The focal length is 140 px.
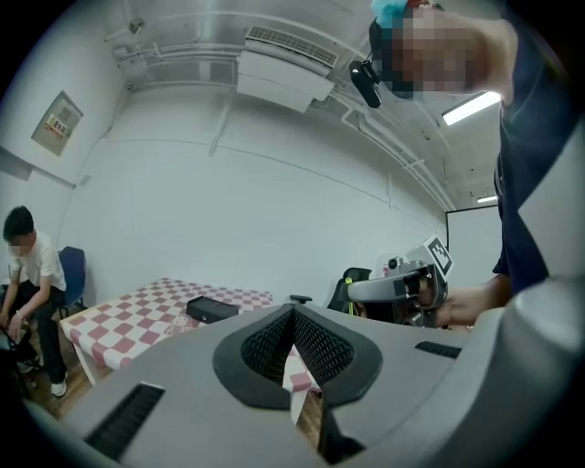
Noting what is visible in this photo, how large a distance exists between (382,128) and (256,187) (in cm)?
169.3

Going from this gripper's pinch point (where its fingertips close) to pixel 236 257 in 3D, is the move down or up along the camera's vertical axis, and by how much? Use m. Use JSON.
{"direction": "down", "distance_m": 0.152}

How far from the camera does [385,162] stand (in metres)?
2.031

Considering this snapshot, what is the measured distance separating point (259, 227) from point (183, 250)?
0.742 metres

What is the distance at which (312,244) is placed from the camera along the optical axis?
56.95 inches

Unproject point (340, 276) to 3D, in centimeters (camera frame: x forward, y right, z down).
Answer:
(152.8, 56.5, 48.7)

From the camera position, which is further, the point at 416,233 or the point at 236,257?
the point at 416,233

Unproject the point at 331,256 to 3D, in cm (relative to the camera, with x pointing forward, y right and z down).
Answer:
(150.8, 44.1, 24.3)

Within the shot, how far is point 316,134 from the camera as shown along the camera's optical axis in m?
1.611

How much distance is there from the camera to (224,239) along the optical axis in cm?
118.4

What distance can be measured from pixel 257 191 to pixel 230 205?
0.956 ft

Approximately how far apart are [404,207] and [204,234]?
3.020 m

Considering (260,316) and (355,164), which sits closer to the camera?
(260,316)

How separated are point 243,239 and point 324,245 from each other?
0.852 metres

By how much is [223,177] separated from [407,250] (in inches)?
115.24

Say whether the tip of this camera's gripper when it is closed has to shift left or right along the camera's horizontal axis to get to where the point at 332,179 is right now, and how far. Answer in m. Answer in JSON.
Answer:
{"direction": "right", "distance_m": 0.490}

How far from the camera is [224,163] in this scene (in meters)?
1.231

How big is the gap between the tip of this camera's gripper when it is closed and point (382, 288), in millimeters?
108

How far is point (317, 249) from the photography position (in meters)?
1.463

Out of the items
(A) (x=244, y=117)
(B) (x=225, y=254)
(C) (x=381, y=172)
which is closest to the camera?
(B) (x=225, y=254)

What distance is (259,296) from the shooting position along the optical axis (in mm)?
1087

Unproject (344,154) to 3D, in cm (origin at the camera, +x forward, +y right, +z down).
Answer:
(172.1, 73.3, -112.8)

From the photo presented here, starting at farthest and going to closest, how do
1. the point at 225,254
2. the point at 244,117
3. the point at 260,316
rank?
the point at 244,117, the point at 225,254, the point at 260,316

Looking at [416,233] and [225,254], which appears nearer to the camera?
[225,254]

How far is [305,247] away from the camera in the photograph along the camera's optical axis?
142.1 cm

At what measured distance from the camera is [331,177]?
1.607 meters

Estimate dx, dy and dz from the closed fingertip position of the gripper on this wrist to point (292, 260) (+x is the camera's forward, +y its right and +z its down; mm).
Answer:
(1254, -8, 199)
